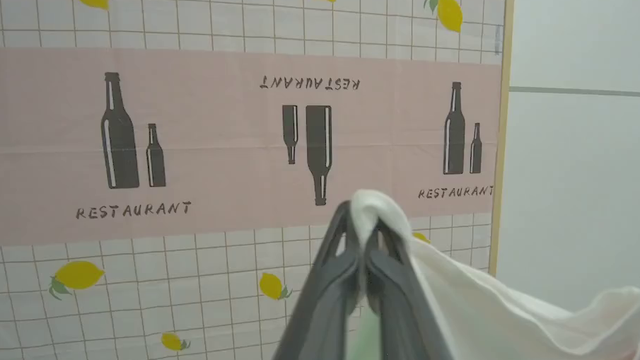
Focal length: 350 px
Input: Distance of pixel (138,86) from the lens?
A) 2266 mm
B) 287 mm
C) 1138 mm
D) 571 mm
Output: D
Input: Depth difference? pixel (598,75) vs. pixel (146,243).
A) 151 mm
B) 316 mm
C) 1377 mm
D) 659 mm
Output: B
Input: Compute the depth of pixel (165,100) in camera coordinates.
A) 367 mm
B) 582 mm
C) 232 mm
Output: B
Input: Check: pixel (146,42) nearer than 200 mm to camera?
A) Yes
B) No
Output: B
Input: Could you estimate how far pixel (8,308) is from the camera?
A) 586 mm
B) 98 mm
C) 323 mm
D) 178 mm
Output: A
